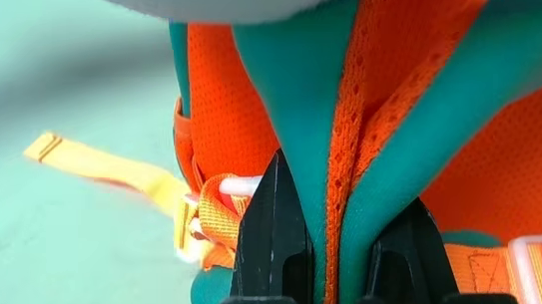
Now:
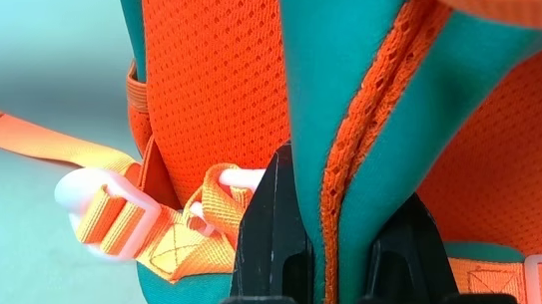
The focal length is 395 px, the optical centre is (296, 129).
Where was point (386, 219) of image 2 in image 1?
on the gripper
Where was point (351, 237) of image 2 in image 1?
moved
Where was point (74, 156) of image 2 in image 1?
[126, 187]
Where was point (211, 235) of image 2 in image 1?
hidden
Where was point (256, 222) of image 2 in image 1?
on the gripper
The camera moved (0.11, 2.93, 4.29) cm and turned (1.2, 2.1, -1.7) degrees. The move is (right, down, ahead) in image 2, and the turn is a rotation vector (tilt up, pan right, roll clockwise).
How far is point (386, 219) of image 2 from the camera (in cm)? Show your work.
Same point in image 1: it moves with the camera, so can't triangulate
Estimated depth ≈ 8.2 cm
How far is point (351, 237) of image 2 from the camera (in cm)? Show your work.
Same point in image 1: it moved, so can't triangulate
Estimated depth ≈ 8.2 cm
